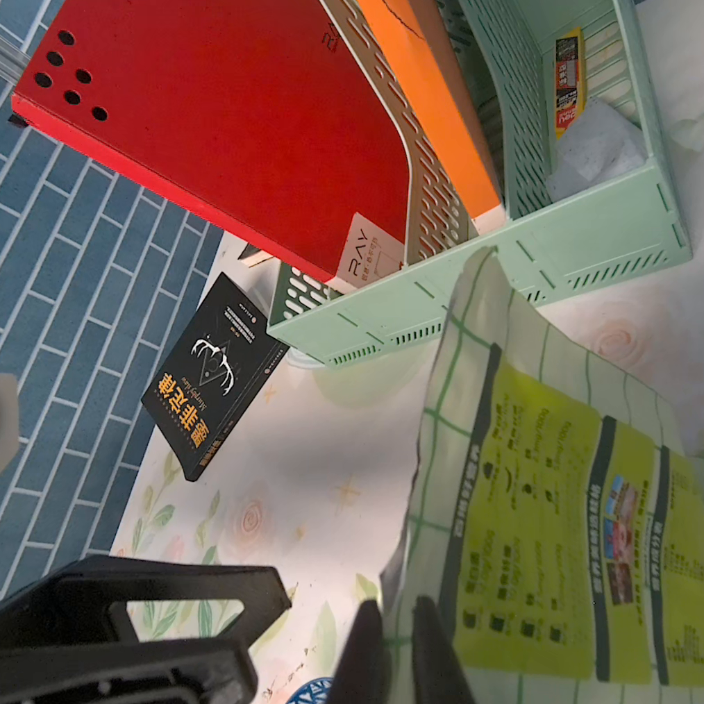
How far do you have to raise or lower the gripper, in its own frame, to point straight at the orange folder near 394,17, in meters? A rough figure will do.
0.12 m up
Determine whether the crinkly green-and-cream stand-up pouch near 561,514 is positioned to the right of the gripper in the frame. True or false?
true
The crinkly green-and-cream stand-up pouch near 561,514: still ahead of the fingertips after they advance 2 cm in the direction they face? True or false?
true
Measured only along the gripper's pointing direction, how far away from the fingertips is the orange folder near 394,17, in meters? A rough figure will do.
approximately 0.18 m
